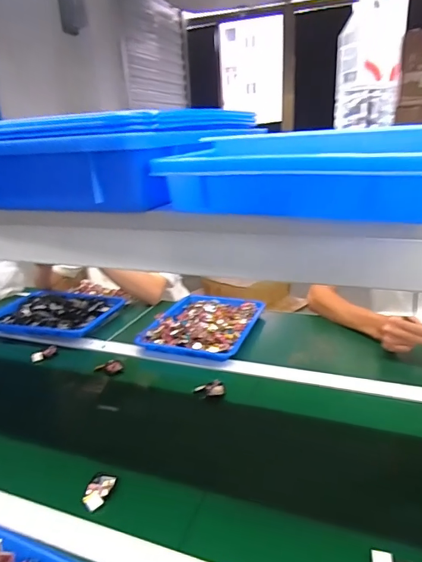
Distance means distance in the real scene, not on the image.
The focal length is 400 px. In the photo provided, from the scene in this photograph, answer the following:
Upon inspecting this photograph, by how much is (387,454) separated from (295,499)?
31.9 centimetres

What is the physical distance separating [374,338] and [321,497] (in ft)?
2.082

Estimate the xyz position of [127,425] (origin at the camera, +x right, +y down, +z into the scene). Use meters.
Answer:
(-0.274, 0.474, 1.327)

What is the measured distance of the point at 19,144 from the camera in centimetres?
32.7

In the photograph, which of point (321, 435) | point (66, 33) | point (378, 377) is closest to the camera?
point (378, 377)

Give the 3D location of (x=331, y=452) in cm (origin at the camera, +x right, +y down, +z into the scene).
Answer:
(38.0, 54.3, 127.8)

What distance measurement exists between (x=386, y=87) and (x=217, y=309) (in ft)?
2.239

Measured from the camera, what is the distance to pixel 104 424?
4.280 ft

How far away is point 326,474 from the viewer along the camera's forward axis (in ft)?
4.152

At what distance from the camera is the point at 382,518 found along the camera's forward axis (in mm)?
1167

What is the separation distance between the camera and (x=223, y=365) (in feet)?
2.880

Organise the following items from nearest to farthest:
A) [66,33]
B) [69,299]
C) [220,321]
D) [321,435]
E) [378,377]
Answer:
[378,377], [220,321], [69,299], [321,435], [66,33]

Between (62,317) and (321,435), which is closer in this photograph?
(62,317)

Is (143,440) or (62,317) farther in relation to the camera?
(143,440)

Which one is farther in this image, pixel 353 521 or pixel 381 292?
pixel 353 521

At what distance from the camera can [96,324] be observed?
101.3 centimetres

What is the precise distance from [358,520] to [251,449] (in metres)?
0.371

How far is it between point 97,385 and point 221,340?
0.546m

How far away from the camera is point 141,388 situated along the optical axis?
4.372 feet

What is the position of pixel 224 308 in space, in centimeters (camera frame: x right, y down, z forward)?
(3.7, 7.2, 107.6)

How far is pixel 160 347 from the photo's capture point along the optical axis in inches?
36.03

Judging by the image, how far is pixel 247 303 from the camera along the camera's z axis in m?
1.111

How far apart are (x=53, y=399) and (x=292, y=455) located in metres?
0.788
